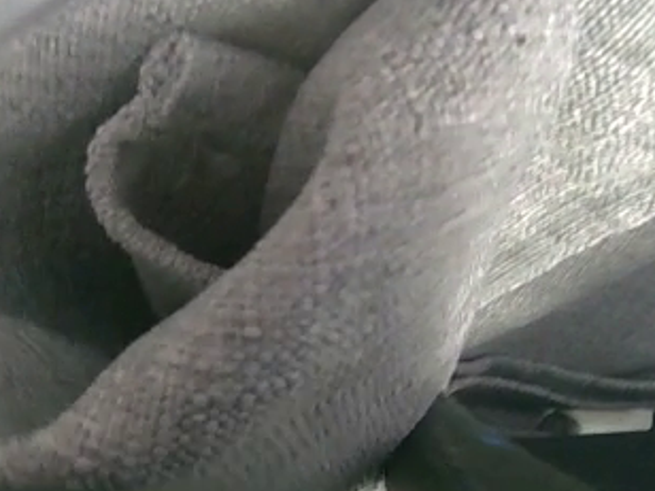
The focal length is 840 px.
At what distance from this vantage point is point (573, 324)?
0.584 ft

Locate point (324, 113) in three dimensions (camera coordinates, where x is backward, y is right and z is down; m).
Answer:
(-0.081, 0.000, -0.013)

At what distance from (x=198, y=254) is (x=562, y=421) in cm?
12.2

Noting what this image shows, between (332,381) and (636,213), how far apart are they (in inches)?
2.22

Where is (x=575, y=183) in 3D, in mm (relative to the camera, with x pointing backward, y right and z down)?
(-108, 32, -8)

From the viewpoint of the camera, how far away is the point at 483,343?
0.176 meters

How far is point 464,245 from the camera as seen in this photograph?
3.37 inches

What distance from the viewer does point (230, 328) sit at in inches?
3.06

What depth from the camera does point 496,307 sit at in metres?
0.158

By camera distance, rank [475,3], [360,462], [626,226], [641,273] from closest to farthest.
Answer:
[475,3] < [360,462] < [626,226] < [641,273]

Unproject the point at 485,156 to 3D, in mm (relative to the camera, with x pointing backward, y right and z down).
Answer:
(-80, 15, -8)

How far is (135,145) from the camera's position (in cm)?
8.4

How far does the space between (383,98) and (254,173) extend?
2.2cm

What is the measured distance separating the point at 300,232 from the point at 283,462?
0.026 meters

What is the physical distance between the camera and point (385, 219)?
78 millimetres

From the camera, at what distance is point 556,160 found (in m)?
0.104

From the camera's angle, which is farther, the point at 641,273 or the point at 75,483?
the point at 641,273

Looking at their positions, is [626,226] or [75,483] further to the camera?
[626,226]

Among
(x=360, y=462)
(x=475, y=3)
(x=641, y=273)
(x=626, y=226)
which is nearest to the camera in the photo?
(x=475, y=3)

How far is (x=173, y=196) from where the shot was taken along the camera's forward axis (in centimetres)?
9.2
